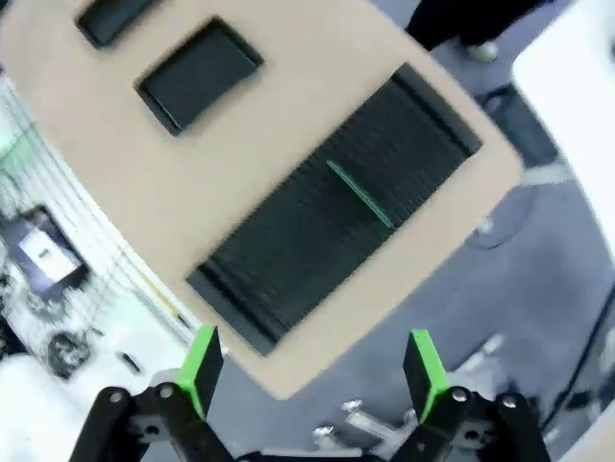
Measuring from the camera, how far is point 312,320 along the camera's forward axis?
546 mm

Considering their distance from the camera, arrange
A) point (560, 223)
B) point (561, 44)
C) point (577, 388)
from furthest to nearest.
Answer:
1. point (577, 388)
2. point (560, 223)
3. point (561, 44)

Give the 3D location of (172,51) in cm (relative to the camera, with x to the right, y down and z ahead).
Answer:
(-23.3, -32.2, 49.6)

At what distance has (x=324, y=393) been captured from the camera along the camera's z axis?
1501 mm

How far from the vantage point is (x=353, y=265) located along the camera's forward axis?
1.713ft

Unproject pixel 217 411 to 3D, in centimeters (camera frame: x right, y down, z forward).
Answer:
(-44.8, 84.8, 151.5)

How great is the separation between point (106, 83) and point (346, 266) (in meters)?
0.549

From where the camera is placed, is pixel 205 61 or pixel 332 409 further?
pixel 332 409

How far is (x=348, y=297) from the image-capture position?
54.4 cm

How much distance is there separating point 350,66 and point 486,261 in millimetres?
1272

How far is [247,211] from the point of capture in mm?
536

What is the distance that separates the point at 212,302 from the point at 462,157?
45.4cm

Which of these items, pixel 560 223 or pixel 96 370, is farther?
pixel 560 223

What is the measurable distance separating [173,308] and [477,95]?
1515 mm

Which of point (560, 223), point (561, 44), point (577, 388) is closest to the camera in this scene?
point (561, 44)

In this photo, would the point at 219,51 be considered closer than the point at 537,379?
Yes

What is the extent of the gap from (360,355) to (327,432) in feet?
1.373

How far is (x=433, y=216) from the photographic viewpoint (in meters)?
0.534

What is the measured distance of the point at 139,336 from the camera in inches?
25.71

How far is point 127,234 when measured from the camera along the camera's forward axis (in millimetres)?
537

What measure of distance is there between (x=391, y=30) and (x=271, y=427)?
1.670 metres

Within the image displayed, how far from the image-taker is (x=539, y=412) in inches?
61.56

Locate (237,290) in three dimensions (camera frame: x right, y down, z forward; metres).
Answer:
(-0.109, 0.078, 0.521)
